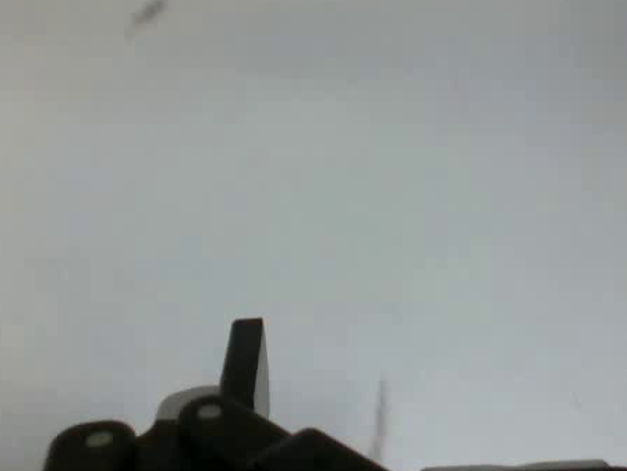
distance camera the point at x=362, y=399 Roughly 35.8 centimetres from the viewpoint.
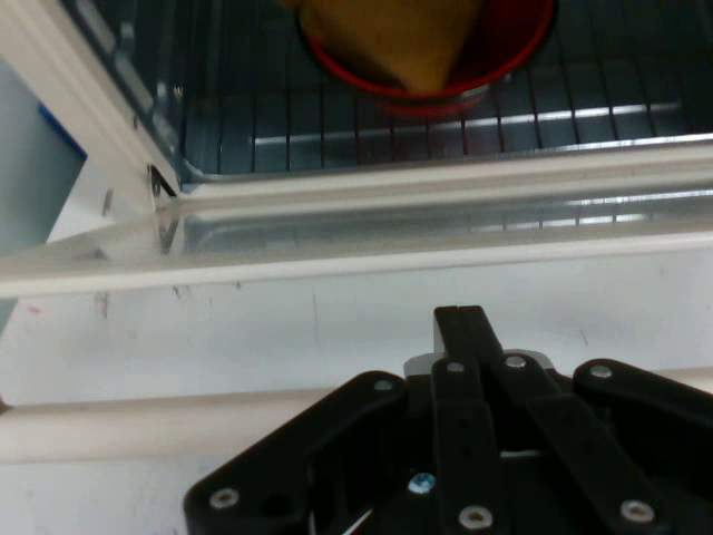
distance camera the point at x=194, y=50 Roughly 47.8 centimetres from the viewpoint.
